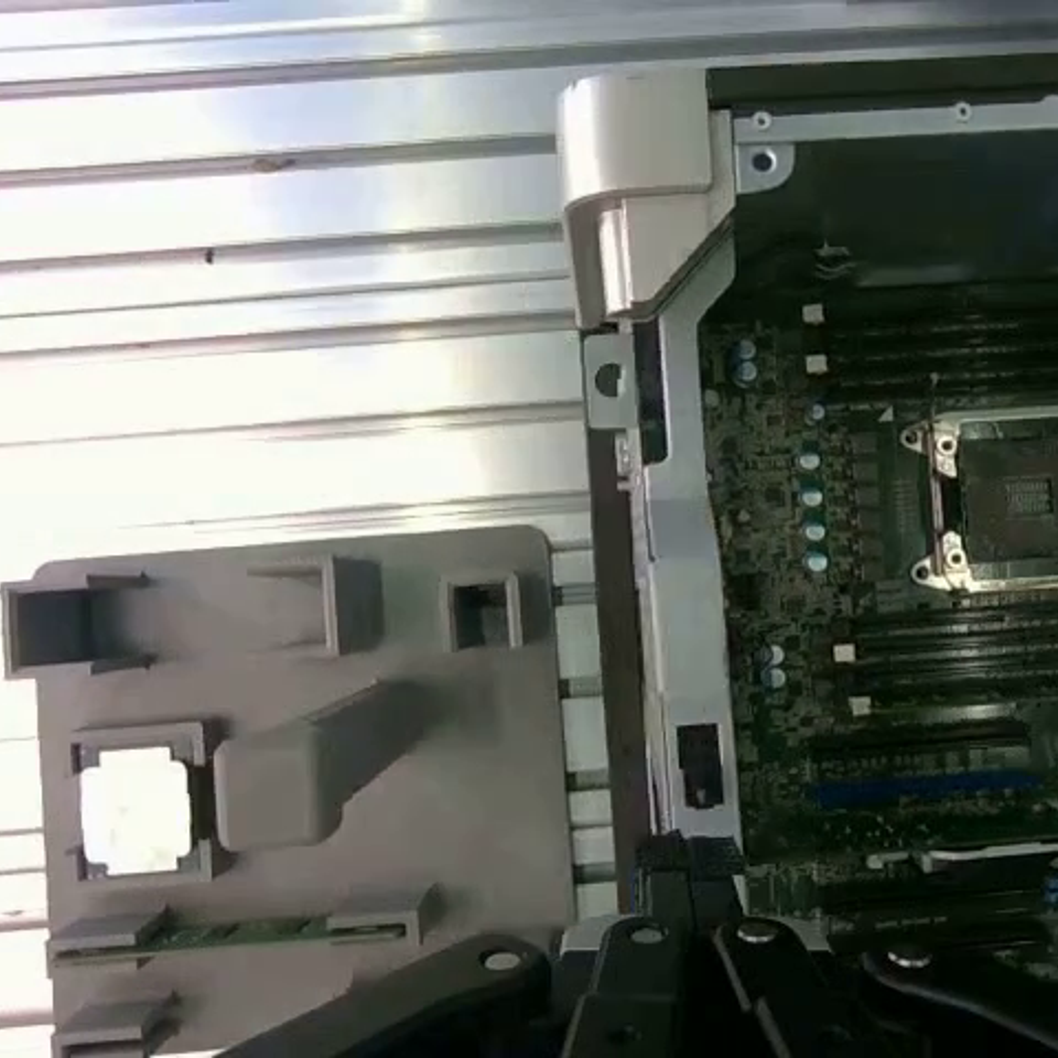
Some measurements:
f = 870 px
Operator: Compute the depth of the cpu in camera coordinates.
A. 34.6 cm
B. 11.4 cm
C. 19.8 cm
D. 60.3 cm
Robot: A
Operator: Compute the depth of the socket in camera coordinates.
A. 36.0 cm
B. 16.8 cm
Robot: A
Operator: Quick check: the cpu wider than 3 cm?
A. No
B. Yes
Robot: B
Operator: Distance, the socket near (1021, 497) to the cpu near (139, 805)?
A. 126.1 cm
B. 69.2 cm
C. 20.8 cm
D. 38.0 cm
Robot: D
